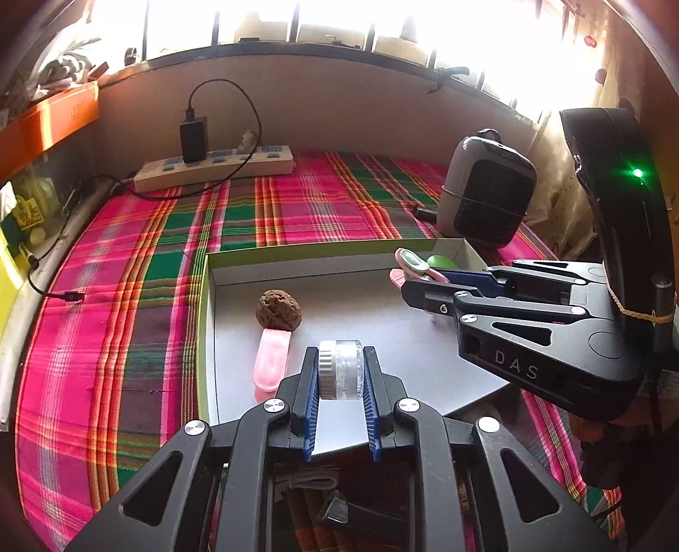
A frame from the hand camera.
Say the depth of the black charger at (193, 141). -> Depth: 298 mm.
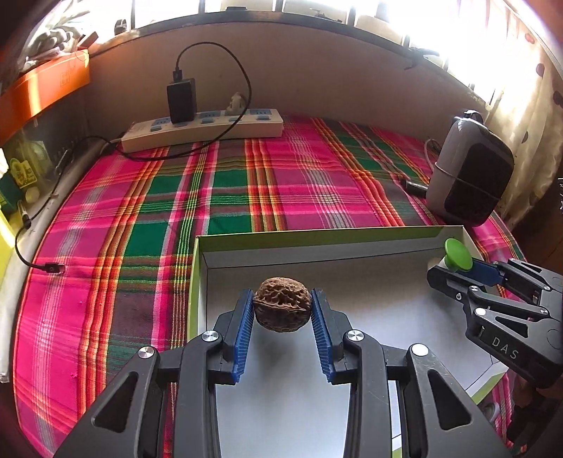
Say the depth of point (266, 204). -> Depth: 201 mm.
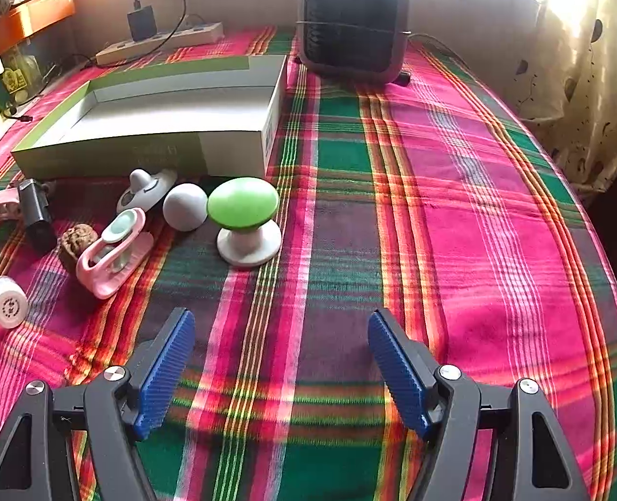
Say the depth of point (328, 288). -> Depth: 142 mm.
